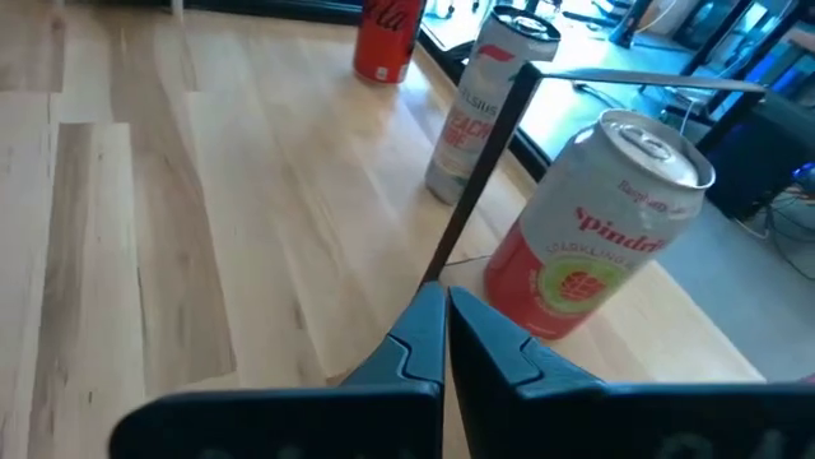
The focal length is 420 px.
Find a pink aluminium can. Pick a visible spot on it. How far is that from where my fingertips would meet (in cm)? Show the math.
Where the fingertips would meet: at (455, 300), depth ≈ 10.9 cm
Pink aluminium can: at (615, 203), depth ≈ 17.2 cm
Ahead = object depth − fingertip depth = 17.2 − 10.9 = 6.3 cm
Right of the fingertips ≈ 7.3 cm
Down from the fingertips ≈ -3.0 cm
Distance = √(ahead² + right² + down²) = √(6.3² + 7.3² + (-3.0)²) = 10.1 cm
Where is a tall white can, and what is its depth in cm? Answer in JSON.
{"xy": [518, 38], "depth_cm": 27.4}
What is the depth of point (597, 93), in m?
3.070
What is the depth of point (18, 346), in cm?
20.6
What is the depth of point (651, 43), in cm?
436.6
